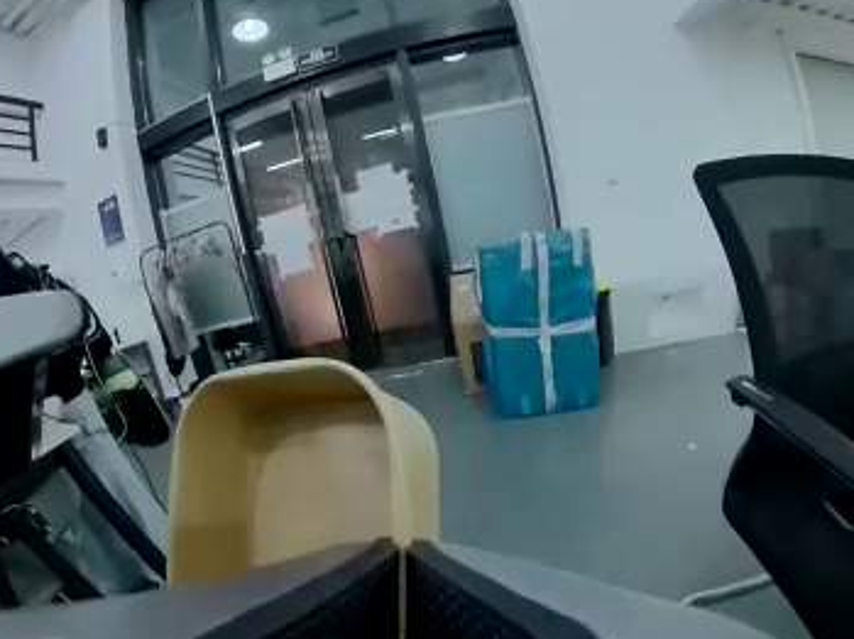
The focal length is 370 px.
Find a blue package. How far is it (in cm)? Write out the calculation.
Pixel: (532, 280)
Edge pixels: (487, 328), (592, 318)
Size in pixels = sqrt((592 - 487)^2 + (328 - 318)^2) = 105 px
Real size ≈ 48.3 cm
Depth = focal length * real size / size in pixels = 370 * 48.3 / 105 = 170.2 cm
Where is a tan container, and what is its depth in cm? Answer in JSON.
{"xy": [297, 459], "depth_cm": 14.9}
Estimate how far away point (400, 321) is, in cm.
293.4
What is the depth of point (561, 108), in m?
2.04
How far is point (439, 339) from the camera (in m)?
2.92
